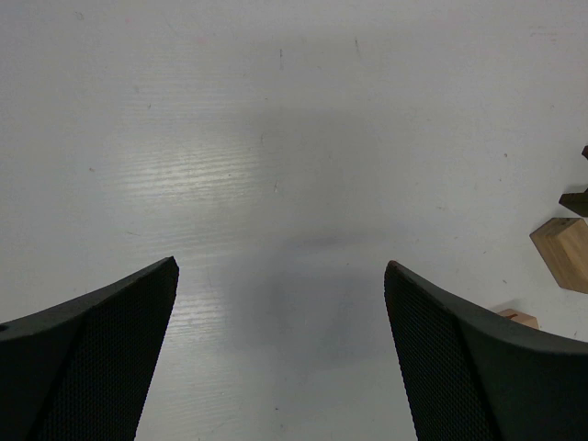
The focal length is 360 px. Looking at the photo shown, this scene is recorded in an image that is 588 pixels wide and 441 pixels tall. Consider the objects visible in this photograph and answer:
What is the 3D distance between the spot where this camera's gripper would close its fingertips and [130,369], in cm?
6.6

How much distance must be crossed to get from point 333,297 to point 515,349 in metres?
0.24

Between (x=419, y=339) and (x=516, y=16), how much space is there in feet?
1.12

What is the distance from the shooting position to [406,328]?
0.382ft

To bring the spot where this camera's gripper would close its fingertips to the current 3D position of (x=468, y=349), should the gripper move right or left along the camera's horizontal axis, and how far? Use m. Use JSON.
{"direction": "right", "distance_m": 0.043}

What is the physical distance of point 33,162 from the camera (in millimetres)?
268

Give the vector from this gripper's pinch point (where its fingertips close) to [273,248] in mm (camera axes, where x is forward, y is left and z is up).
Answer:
(143, 10, -3)

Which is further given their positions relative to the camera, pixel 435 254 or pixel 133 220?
pixel 435 254

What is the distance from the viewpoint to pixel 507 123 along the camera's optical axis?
31.6cm

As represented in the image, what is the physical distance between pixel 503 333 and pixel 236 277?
0.23 metres

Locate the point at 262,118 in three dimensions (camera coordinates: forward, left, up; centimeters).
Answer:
(28.9, 2.4, 8.4)

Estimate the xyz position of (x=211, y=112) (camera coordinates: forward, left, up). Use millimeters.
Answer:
(283, 64, 87)

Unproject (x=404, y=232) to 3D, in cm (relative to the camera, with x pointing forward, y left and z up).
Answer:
(30.6, -9.5, -0.9)

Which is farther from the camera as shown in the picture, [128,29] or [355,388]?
[355,388]

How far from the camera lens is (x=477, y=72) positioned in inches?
12.25

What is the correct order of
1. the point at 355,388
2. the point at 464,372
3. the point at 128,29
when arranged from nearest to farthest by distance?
1. the point at 464,372
2. the point at 128,29
3. the point at 355,388

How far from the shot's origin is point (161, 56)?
278mm

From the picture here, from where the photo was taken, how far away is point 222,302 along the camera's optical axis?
288 mm

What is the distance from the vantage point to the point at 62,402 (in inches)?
3.06

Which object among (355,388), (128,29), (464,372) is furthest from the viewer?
(355,388)

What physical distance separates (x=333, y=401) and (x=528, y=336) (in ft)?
0.86

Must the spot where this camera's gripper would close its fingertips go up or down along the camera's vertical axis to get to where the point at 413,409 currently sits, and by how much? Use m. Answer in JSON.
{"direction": "down", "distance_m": 0.040}

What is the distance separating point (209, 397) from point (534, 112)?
373 millimetres

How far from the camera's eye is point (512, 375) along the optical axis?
60 mm

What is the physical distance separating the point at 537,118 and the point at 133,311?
0.36 metres

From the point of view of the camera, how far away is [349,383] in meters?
0.30
